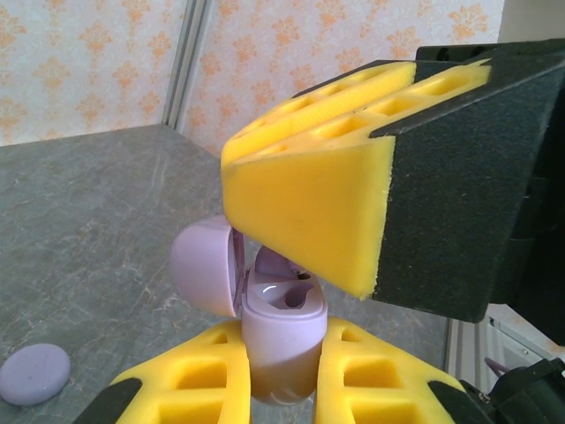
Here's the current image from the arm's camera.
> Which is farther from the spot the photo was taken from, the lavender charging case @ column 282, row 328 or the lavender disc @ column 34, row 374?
The lavender disc
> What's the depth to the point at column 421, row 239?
About 7.1 cm
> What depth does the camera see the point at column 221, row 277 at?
About 8.1 cm
